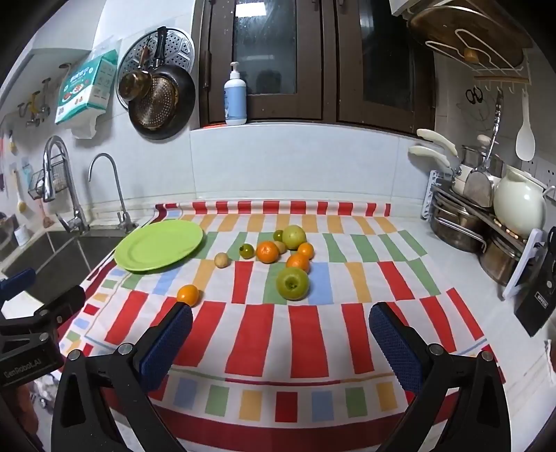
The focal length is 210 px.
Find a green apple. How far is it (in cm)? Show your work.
Pixel: (292, 281)
Opposite edges: (276, 283), (309, 283)
Size in the image = 309 - 276 = 33 px
Real size ~ 4.7 cm
Depth = focal length * real size / size in the image = 210 * 4.7 / 33 = 29.9 cm
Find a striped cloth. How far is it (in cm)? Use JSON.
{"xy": [267, 372], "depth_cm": 21.1}
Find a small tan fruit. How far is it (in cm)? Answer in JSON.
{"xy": [221, 259], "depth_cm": 37.6}
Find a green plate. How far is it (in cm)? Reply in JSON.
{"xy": [157, 245], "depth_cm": 43.8}
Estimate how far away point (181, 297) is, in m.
0.286
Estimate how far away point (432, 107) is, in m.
0.480
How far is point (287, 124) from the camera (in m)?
0.499
